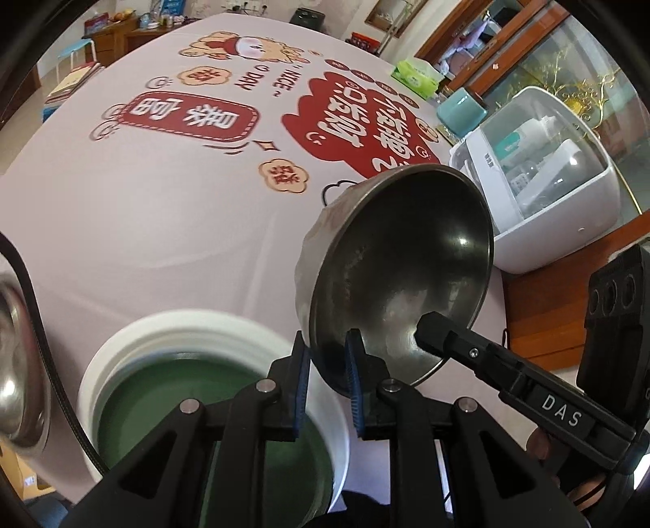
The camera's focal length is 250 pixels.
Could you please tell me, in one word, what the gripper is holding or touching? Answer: Bowl
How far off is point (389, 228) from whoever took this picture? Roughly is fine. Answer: 0.13 m
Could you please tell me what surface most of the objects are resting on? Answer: A table with a pale pink cloth
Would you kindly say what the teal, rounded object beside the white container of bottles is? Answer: A teal cup
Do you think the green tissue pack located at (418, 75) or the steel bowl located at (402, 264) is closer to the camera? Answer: the steel bowl
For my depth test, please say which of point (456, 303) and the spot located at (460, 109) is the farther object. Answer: the spot located at (460, 109)
